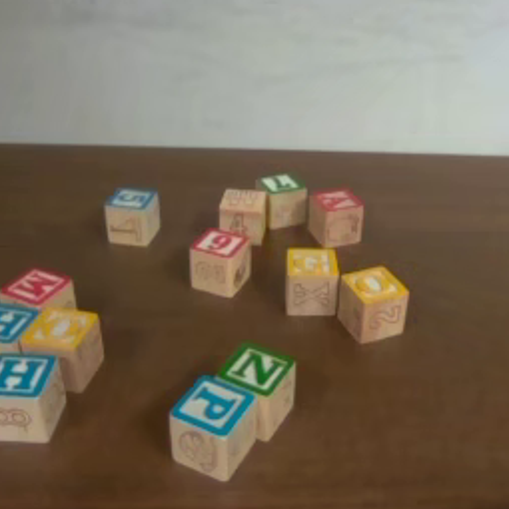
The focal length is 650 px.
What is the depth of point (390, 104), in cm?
61.4
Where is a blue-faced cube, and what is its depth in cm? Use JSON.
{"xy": [20, 396], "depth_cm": 29.5}
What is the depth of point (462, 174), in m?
0.60
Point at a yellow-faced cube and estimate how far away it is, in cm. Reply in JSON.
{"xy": [372, 294], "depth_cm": 37.6}
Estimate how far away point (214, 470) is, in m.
0.29
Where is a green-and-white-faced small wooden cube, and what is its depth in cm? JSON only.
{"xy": [260, 372], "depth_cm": 31.5}
